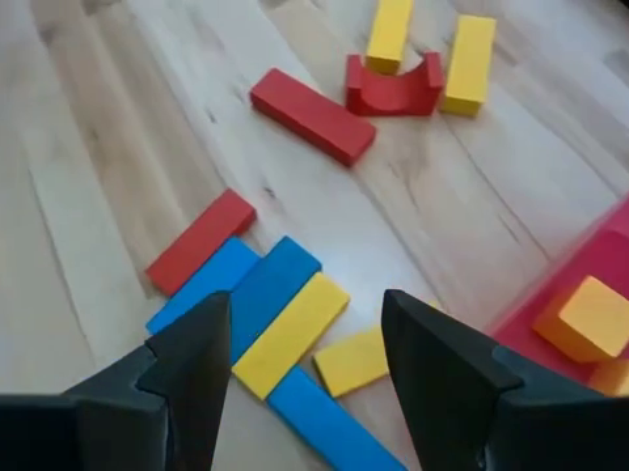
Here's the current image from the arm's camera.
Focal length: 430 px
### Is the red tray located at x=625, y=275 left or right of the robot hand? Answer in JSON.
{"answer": "right"}

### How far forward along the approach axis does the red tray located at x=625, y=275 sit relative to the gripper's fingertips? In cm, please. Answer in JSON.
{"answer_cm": 12.6}

